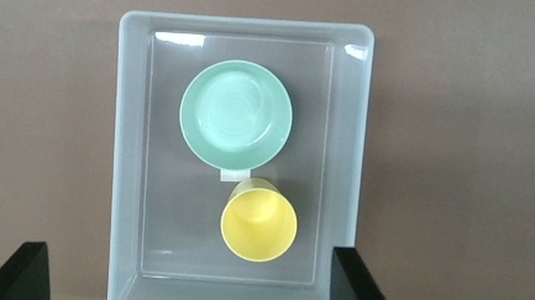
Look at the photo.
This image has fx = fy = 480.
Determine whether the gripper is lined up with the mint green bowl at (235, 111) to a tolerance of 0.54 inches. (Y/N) N
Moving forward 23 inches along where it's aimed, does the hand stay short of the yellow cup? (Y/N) N
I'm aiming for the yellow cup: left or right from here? Right
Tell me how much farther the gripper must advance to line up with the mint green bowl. Around 15.8 inches
